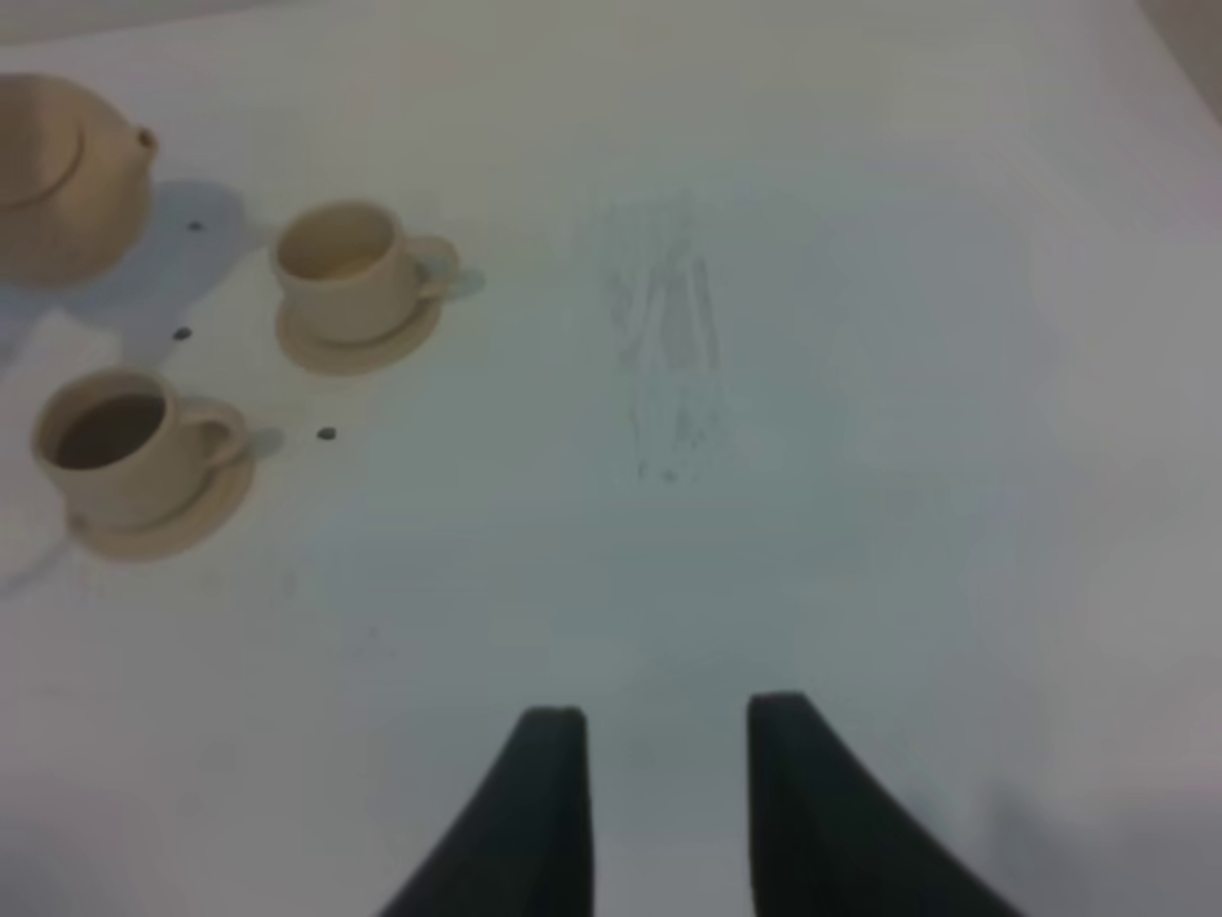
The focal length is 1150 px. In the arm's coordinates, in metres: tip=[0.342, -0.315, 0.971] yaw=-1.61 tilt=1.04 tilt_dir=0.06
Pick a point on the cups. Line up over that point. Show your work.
Cups: pixel (346, 268)
Where the gripper would land: below the picture
Gap right in the picture: about -0.141 m
Gap up in the picture: about 0.293 m
Picture right, in the arm's axes = (cos(yaw), sin(yaw)) = (cos(-1.61), sin(-1.61)) = (-0.039, -0.999)
Picture up, in the arm's axes = (-sin(yaw), cos(yaw)) = (0.999, -0.039)
Move = gap right * picture right + gap up * picture up = -0.141 * (-0.039, -0.999) + 0.293 * (0.999, -0.039) = (0.298, 0.129) m
New position = tip + move = (0.342, -0.315) + (0.298, 0.129) = (0.640, -0.186) m
Length of the move = sqrt(0.298^2 + 0.129^2) = 0.325 m
Lined up before the move (within 0.02 m)? 0.325 >= 0.02, so no
